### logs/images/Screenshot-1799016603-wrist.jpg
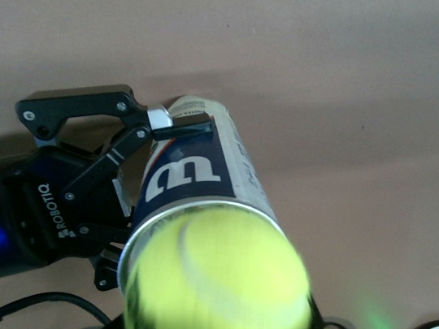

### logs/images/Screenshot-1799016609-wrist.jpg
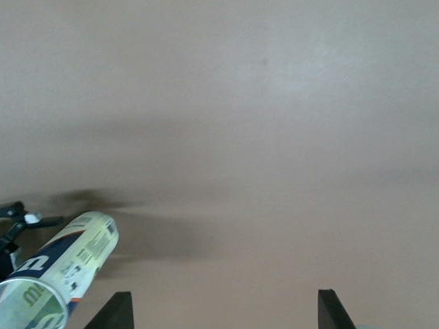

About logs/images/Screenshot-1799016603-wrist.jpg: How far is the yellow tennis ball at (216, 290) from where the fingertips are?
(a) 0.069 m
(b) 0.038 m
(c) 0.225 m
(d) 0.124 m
a
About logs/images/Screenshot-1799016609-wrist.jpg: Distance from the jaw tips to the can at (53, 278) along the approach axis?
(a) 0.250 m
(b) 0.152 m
b
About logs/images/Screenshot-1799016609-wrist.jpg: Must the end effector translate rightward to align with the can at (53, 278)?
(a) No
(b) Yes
a
